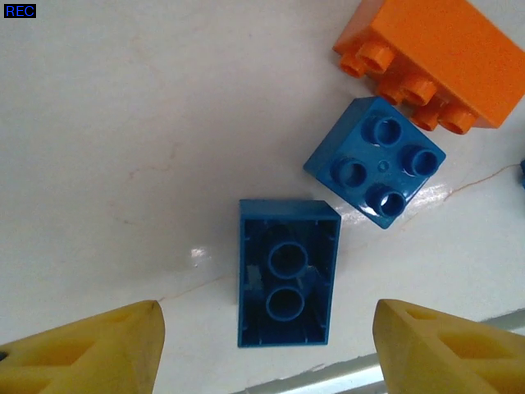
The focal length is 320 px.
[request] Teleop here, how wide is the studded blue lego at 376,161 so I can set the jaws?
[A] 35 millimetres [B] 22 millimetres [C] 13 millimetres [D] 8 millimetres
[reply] A
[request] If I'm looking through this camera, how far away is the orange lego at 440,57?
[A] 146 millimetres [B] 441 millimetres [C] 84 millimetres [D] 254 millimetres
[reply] C
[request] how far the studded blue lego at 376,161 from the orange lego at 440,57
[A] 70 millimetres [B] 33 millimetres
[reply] B
